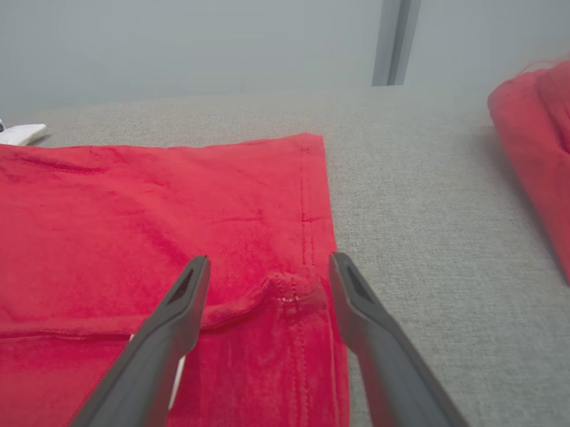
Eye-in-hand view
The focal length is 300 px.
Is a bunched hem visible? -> Yes.
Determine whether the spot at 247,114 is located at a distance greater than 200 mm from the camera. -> Yes.
